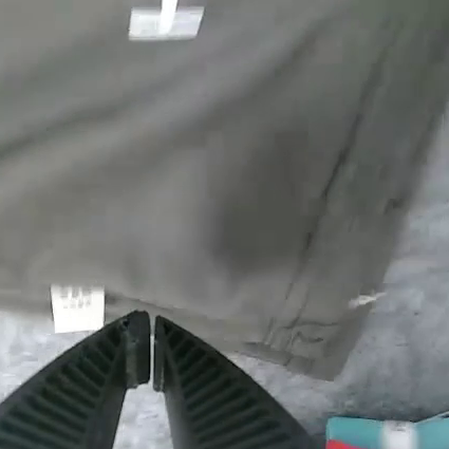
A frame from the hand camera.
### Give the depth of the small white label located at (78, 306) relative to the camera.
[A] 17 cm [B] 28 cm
[A] 17 cm

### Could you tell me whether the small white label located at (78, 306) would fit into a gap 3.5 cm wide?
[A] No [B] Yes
[B] Yes

